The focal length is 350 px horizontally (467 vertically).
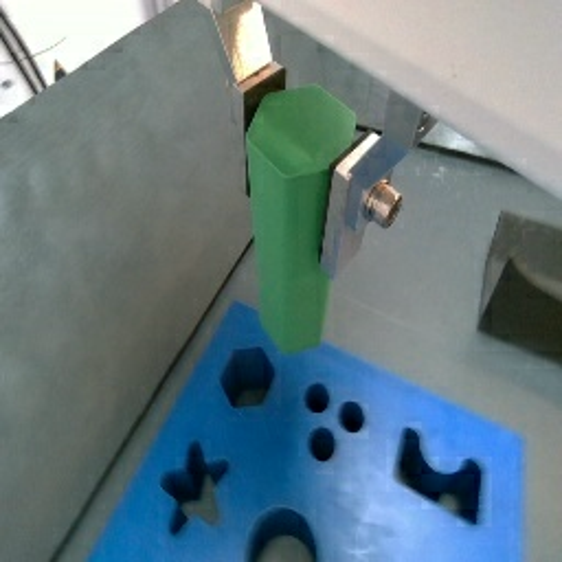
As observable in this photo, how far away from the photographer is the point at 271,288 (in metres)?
0.163

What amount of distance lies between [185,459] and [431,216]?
13.85 inches

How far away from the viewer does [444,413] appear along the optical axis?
0.787 feet

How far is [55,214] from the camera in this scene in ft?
0.925

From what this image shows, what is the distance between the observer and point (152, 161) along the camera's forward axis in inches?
13.56

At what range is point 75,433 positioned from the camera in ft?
0.885

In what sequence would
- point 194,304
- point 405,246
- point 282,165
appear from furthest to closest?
1. point 405,246
2. point 194,304
3. point 282,165

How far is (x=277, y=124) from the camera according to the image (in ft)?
0.413

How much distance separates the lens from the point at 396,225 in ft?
1.372

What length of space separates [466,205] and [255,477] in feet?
1.204

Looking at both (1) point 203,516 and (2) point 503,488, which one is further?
(1) point 203,516

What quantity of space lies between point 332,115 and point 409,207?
341 millimetres

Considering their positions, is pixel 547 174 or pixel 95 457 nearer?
pixel 547 174

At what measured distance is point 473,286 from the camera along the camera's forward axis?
1.183 ft

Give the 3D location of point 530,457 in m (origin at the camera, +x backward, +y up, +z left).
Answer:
(-0.269, -0.103, -0.202)

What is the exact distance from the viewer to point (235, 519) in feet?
0.701

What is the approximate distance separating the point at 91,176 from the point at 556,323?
414 millimetres

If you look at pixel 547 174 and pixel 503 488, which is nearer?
pixel 547 174

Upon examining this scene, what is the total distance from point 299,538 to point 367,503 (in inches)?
2.28

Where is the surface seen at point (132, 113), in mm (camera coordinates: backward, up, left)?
(-339, 127, 140)

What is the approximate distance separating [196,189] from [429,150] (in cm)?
34.0

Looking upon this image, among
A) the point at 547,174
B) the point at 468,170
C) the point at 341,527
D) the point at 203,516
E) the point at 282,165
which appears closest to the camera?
the point at 547,174

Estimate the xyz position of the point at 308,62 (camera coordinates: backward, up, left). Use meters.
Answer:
(-0.528, 0.256, -0.053)
